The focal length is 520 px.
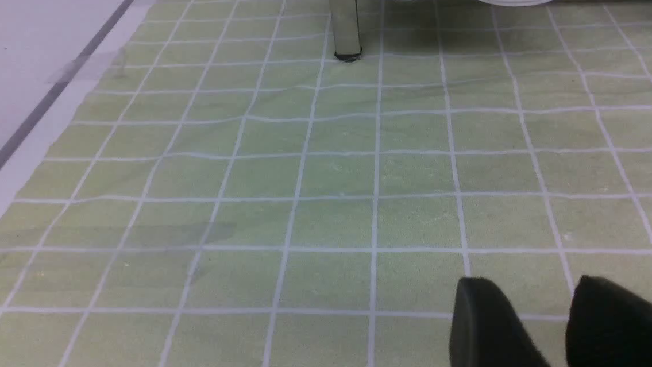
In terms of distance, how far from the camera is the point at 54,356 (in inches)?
9.87

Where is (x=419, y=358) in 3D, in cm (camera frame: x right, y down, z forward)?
(4.2, 7.9, 23.2)

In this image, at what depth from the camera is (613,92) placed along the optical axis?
35.7 cm

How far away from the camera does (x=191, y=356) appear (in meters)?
0.244

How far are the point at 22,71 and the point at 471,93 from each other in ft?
1.264

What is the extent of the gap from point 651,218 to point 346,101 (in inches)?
8.13

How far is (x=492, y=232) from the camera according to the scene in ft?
0.916

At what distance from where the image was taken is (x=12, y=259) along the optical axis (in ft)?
0.987

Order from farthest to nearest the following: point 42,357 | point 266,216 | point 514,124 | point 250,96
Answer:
point 250,96, point 514,124, point 266,216, point 42,357

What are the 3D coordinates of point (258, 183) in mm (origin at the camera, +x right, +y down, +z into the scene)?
(-42, 0, 326)

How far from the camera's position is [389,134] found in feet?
1.139

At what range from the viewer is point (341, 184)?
0.318m

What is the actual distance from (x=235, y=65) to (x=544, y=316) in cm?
30.7

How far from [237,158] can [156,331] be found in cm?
13.0

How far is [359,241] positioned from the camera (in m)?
0.283

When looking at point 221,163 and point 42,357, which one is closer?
point 42,357

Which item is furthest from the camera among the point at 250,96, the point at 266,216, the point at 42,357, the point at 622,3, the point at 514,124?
the point at 622,3

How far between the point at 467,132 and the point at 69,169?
270 millimetres

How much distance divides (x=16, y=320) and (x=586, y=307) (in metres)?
0.270

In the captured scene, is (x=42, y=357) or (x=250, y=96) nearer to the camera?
(x=42, y=357)

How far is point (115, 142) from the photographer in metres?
0.374

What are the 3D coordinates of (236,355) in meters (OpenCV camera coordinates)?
(-0.041, 0.080, 0.242)

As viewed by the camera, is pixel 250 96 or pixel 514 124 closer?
pixel 514 124
